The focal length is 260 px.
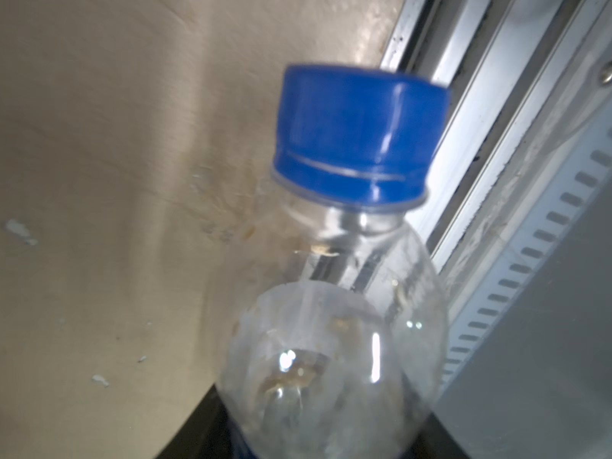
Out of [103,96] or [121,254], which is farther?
[121,254]

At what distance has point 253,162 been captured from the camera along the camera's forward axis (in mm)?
100

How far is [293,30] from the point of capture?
8.3cm

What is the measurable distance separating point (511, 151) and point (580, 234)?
0.269 ft

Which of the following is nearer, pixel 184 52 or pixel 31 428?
pixel 184 52

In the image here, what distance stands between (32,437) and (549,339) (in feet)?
1.13

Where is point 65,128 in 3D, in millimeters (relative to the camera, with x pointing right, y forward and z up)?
(-79, 84, 31)

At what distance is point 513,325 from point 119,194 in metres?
0.25

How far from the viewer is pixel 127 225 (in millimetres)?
103

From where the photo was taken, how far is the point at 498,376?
21.2 centimetres

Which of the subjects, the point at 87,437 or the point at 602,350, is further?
the point at 602,350

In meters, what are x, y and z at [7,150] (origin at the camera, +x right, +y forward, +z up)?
(-0.097, 0.084, 0.024)

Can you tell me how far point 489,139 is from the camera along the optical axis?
0.390 feet

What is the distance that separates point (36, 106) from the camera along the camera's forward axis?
0.264 feet

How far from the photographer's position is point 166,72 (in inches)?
3.24

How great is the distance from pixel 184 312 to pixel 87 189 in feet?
0.21

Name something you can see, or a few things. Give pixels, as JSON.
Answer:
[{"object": "blue cap", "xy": [358, 135]}]

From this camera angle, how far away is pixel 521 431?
0.27 meters
